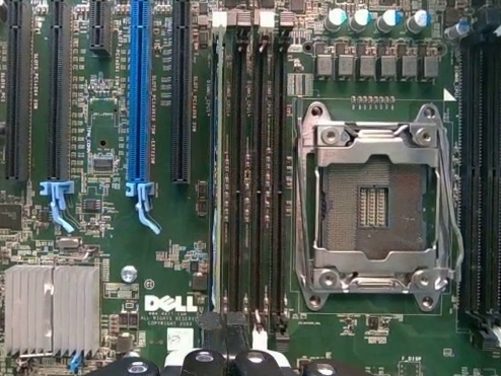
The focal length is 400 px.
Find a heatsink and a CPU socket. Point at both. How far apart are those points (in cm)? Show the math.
Heatsink: at (52, 301), depth ≈ 19.5 cm
CPU socket: at (371, 223), depth ≈ 19.8 cm
Offset across the image ≈ 16.2 cm
Depth offset = 19.8 − 19.5 = 0.3 cm
Distance = √(offset across the image² + depth offset²) = √(16.2² + 0.3²) = 16.2 cm
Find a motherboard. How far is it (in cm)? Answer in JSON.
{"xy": [182, 122], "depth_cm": 19.4}
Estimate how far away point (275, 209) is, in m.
0.198
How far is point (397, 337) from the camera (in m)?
0.199
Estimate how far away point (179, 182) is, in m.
0.195
